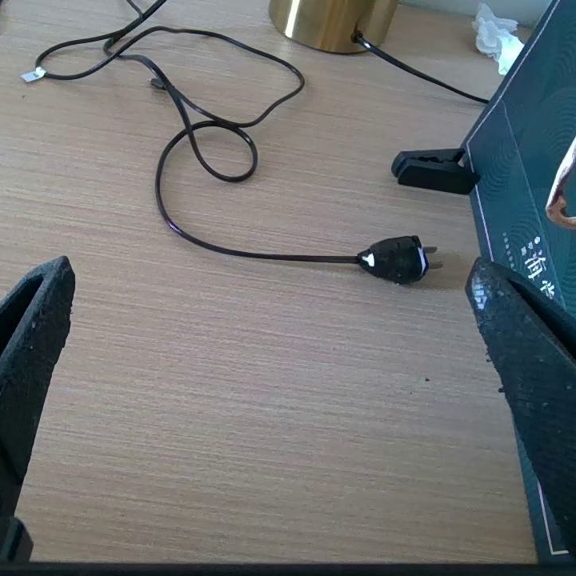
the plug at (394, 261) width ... 33mm.
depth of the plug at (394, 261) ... 366mm.
